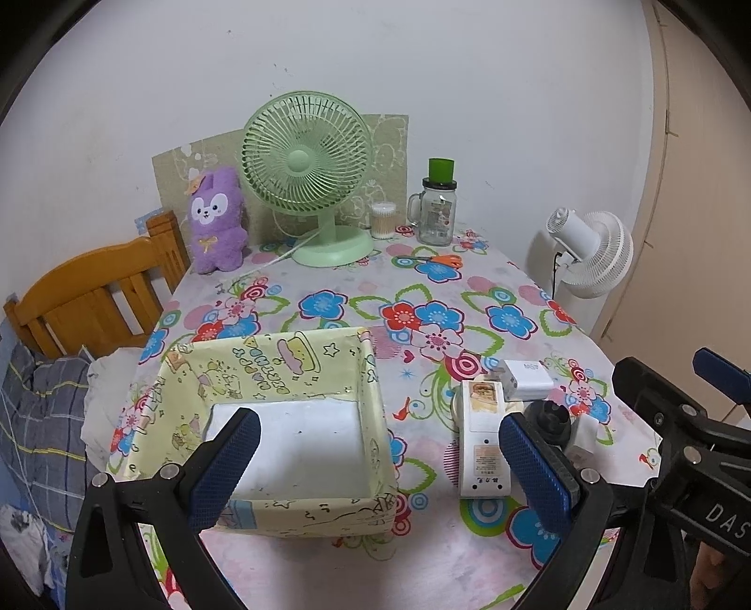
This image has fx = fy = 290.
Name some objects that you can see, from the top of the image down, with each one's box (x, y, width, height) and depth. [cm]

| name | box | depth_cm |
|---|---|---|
| green desk fan | [240, 91, 133, 176] | 35.3 |
| purple plush toy | [190, 167, 58, 107] | 49.6 |
| glass mason jar | [407, 178, 50, 68] | 55.2 |
| cotton swab container | [370, 202, 27, 37] | 59.1 |
| white fan | [547, 207, 87, 91] | 61.5 |
| orange scissors | [405, 254, 58, 15] | 54.2 |
| white power adapter | [489, 360, 65, 42] | 27.2 |
| white power adapter | [452, 381, 59, 117] | 25.5 |
| white power adapter | [563, 413, 36, 56] | 20.6 |

